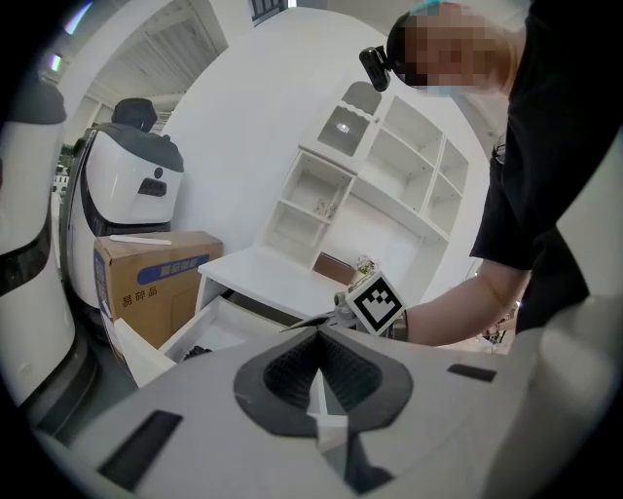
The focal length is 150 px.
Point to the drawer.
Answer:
(146, 354)

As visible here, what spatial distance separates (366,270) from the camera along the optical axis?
81.3cm

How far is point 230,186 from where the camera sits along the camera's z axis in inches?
31.12

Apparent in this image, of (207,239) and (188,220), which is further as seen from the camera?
(188,220)

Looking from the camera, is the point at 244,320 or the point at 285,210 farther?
the point at 285,210

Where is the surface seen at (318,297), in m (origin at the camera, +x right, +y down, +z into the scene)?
(0.015, 0.145, 0.453)

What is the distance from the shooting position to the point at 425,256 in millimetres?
846

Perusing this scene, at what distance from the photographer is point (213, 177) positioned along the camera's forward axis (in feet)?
2.537

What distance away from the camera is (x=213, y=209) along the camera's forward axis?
0.802 meters

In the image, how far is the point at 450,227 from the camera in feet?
2.356

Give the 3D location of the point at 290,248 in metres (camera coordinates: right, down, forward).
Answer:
(-0.143, -0.024, 0.881)

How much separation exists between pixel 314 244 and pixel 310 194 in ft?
0.993

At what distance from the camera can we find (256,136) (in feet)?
2.465

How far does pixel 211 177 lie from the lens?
30.42 inches

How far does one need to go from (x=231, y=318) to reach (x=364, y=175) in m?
0.994

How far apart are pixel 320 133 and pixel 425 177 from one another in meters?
0.651

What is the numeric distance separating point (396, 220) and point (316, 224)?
542mm

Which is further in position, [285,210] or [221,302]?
[285,210]
